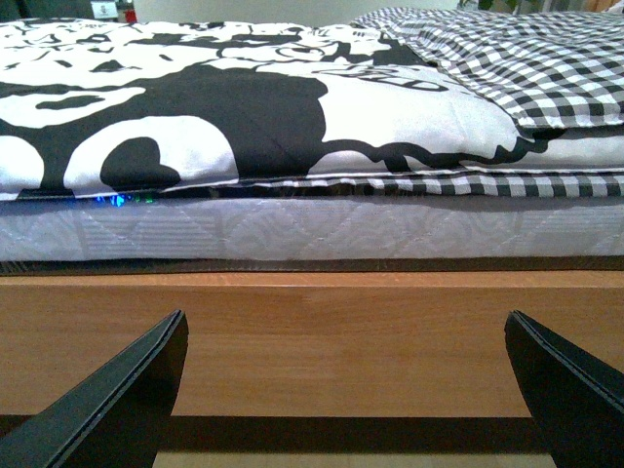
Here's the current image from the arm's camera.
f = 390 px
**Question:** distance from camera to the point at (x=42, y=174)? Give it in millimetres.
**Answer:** 252 mm.

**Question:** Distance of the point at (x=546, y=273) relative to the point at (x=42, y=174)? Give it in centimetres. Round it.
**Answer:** 37 cm.

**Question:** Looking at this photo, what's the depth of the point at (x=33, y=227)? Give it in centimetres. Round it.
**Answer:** 28 cm.

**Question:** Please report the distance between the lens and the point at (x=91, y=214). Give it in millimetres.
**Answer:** 272 mm.

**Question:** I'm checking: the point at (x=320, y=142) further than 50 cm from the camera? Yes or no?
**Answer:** No.

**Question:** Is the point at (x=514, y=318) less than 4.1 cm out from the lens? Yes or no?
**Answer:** No.

